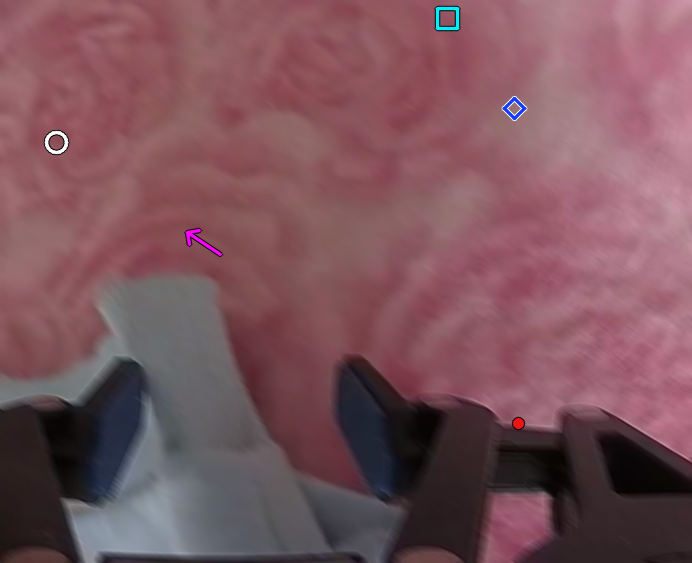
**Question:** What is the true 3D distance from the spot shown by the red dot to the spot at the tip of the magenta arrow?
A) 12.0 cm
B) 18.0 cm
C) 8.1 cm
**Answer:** A

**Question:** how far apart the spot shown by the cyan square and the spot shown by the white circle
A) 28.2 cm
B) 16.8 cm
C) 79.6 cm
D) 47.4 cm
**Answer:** B

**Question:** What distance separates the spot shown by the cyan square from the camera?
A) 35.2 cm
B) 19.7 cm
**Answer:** B

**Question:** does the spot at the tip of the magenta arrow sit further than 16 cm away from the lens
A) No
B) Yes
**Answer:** B

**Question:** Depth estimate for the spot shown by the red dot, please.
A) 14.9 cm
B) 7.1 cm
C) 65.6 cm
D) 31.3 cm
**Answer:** A

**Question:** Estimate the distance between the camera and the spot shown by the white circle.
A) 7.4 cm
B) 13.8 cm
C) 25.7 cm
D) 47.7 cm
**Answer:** C

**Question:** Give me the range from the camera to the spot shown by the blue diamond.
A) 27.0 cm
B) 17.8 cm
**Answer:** B

